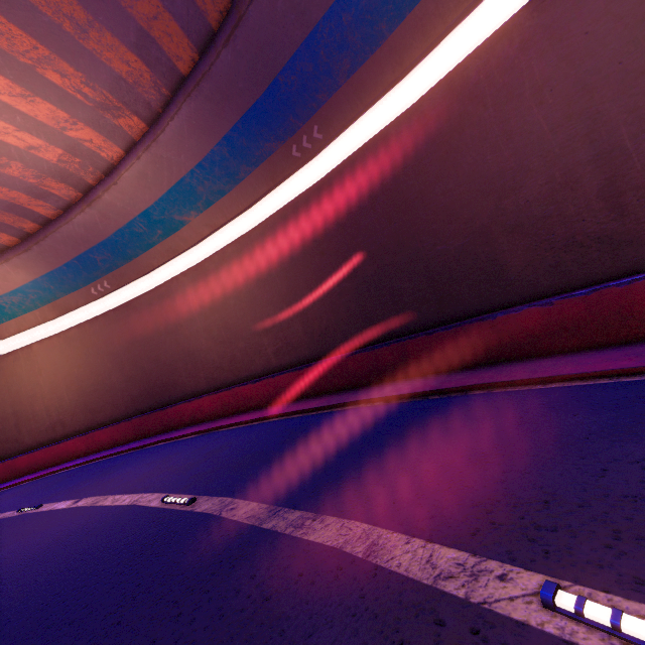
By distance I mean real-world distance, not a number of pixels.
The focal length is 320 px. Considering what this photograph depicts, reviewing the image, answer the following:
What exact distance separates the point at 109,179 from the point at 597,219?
54.3 feet

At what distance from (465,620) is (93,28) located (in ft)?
45.2

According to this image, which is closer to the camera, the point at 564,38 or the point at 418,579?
the point at 418,579

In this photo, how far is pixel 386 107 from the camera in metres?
9.98

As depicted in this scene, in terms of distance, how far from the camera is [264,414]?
12617 mm

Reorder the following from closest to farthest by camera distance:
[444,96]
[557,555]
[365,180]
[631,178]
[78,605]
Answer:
[557,555], [78,605], [631,178], [444,96], [365,180]

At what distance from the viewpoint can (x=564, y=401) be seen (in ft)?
17.5

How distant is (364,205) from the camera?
10.8 m

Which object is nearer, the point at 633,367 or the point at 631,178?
the point at 633,367

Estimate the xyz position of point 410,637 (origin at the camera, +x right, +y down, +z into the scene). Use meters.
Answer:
(0.66, 2.35, 2.41)

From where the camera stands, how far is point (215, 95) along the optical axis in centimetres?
1046

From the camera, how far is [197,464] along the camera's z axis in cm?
932

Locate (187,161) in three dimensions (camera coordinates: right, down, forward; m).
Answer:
(-5.31, -6.34, 12.73)

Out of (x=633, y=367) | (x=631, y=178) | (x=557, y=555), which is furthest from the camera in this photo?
(x=631, y=178)

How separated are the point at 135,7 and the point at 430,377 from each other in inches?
501

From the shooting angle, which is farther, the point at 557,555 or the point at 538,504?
the point at 538,504

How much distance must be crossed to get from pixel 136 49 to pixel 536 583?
14.0m

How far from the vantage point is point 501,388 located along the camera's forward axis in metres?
6.97

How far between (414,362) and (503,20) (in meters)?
8.88

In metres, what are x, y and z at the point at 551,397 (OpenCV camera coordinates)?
(4.03, 1.32, 5.67)

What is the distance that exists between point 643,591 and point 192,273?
670 inches

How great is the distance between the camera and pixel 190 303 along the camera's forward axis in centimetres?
1652

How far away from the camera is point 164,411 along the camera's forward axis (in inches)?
677
